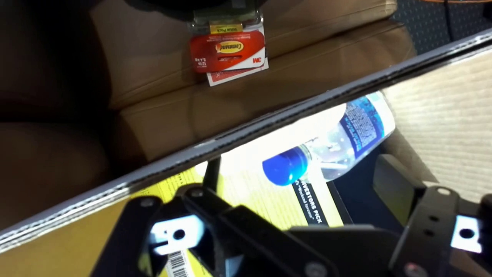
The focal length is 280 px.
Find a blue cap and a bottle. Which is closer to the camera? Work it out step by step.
Blue cap: at (286, 166), depth ≈ 19.9 cm
Bottle: at (338, 150), depth ≈ 22.3 cm
Comparison: 19.9 < 22.3
Closer to the camera: blue cap
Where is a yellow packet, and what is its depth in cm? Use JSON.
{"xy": [250, 196], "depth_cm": 30.7}
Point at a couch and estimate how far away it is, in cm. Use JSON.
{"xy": [292, 88], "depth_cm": 41.4}
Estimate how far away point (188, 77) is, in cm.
39.8
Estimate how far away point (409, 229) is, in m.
0.09
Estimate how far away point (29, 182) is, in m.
0.22
